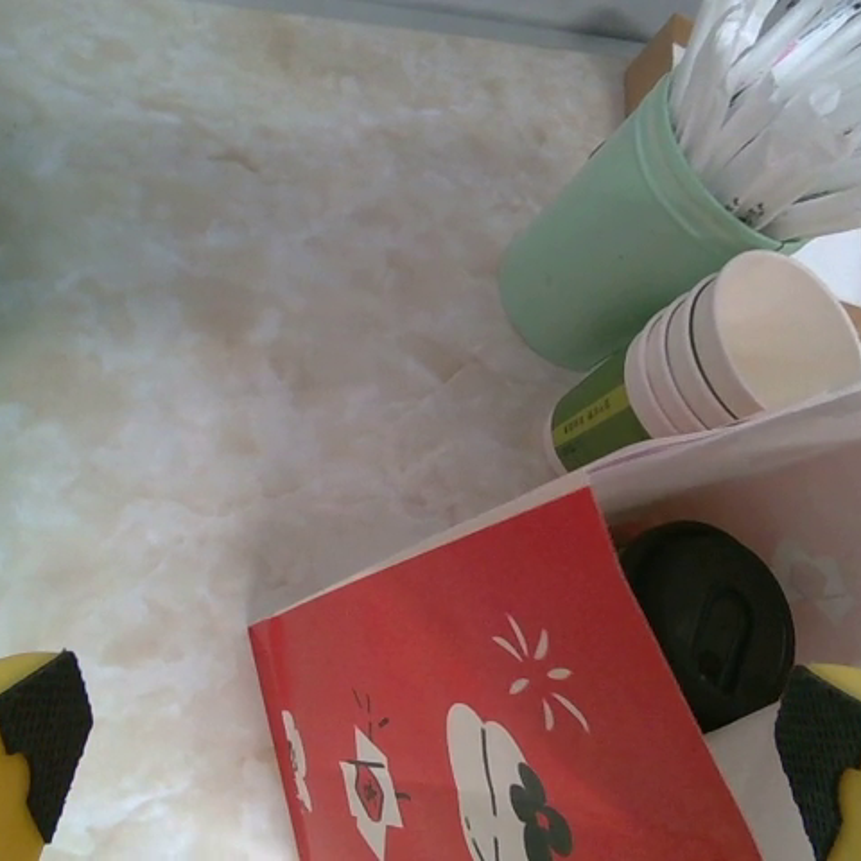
if the hand moves 60 cm straight ahead, does it still fall short of the mint cup near [637, 232]
Answer: no
If the end effector travels 11 cm straight along where it's pointed, does it stop short of the black lid?
Answer: yes
Is the black lid to your left, gripper-wise?
Answer: no
The mint cup near [637, 232], relative to the gripper: left side or right side?
Answer: right
